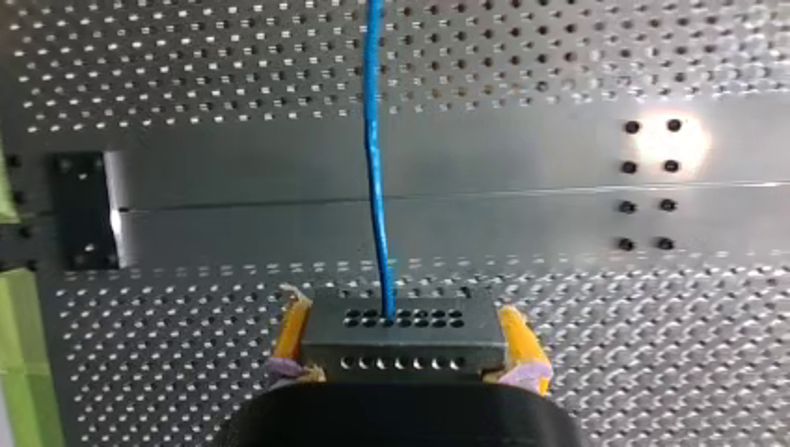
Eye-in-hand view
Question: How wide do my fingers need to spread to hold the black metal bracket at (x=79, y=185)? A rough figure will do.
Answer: 5 cm

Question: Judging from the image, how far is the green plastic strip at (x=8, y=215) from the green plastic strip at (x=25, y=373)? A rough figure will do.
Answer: 15 cm

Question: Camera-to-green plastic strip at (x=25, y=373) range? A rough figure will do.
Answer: 51 cm

